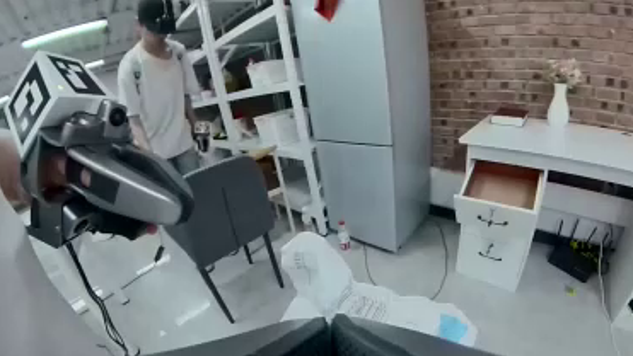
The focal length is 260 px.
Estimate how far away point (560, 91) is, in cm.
103.4
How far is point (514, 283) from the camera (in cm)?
116.7
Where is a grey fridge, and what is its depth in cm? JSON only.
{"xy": [362, 91], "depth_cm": 130.9}
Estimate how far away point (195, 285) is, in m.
1.625
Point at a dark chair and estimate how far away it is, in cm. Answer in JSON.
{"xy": [227, 206], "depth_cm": 105.8}
